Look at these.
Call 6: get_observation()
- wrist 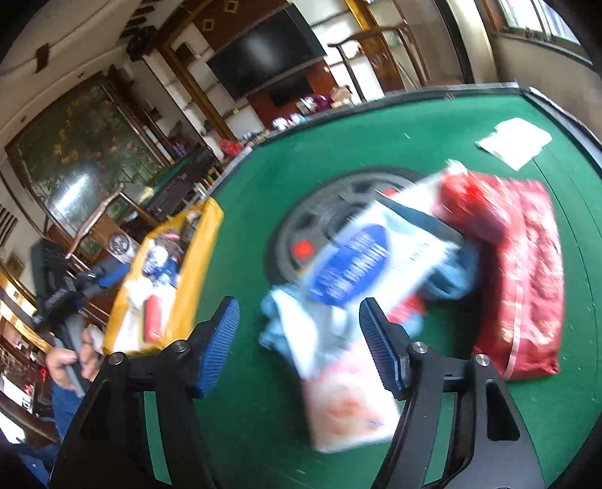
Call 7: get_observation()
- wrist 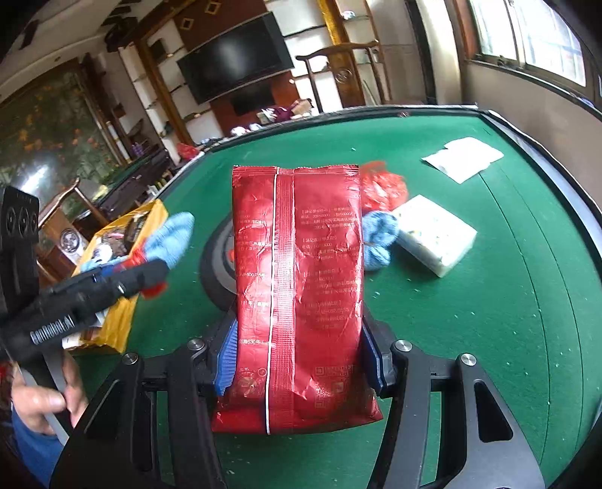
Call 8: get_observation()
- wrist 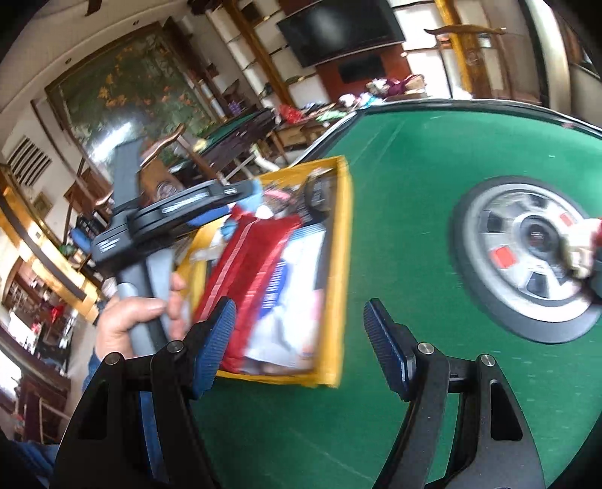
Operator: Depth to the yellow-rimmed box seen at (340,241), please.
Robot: Estimated at 0.218 m.
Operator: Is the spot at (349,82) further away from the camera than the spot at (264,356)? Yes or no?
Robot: yes
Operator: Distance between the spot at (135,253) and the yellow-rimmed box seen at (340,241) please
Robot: About 0.184 m.
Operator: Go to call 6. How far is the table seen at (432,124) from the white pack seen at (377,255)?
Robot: 0.341 m or so.
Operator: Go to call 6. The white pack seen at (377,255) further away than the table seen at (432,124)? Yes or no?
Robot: no
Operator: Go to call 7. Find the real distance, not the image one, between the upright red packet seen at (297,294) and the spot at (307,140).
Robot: 0.452 m
